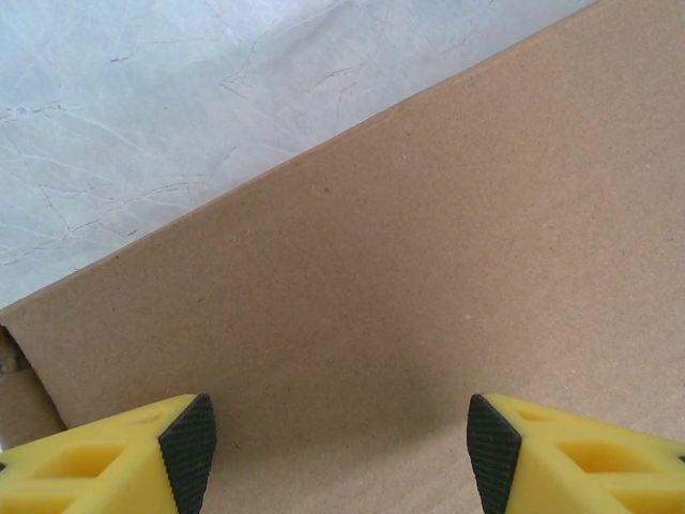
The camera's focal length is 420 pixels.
### Estimate the distance between the camera and the surface at 69,169. (Unit: centimeters) Answer in JSON.
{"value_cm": 13.5}

### Estimate the distance between the camera and the surface at 80,205. (Unit: centimeters) Answer in JSON.
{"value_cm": 13.5}

### Estimate the distance between the camera and the surface at 262,114. (Unit: centimeters) Answer in JSON.
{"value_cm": 14.7}

### Estimate the distance between the camera and the surface at 43,121. (Unit: centimeters) Answer in JSON.
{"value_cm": 13.4}

### Estimate the distance between the camera and the surface at 50,108. (Unit: centimeters) Answer in JSON.
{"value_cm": 13.4}

### Estimate the distance between the camera and the surface at 143,29. (Unit: centimeters) Answer in JSON.
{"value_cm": 14.0}

